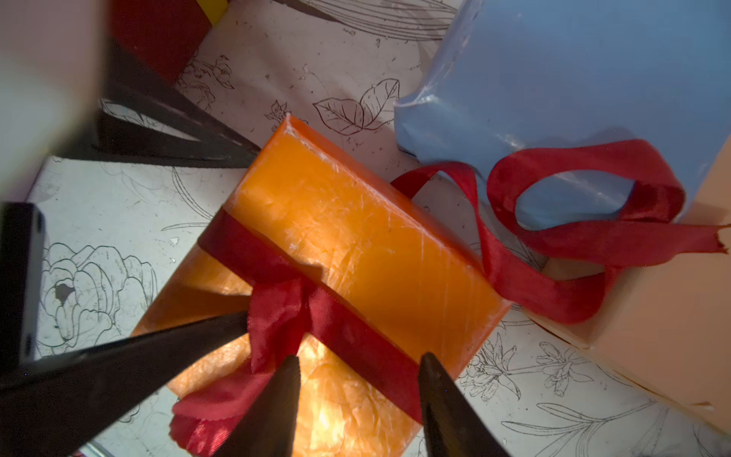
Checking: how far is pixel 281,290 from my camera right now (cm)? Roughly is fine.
11 centimeters
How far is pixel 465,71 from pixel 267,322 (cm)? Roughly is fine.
13 centimeters
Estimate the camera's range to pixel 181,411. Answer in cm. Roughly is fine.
11 centimeters
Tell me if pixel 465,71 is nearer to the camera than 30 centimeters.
yep
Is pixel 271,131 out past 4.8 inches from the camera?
yep
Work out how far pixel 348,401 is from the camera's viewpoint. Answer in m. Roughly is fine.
0.12 meters
